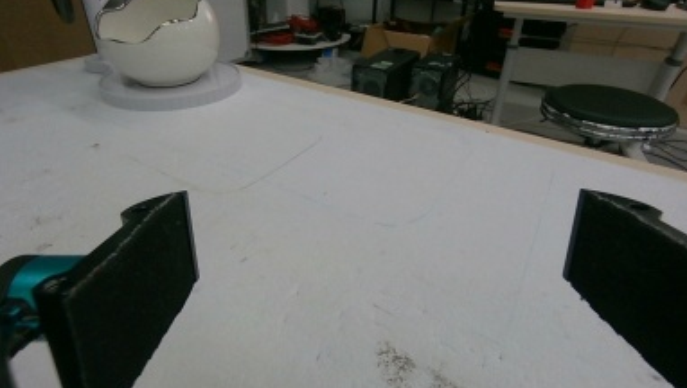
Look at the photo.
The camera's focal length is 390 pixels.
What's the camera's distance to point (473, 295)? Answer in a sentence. I'd estimate 22cm.
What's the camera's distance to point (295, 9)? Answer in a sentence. I'd estimate 294cm.
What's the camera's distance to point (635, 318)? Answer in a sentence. I'd estimate 8cm.
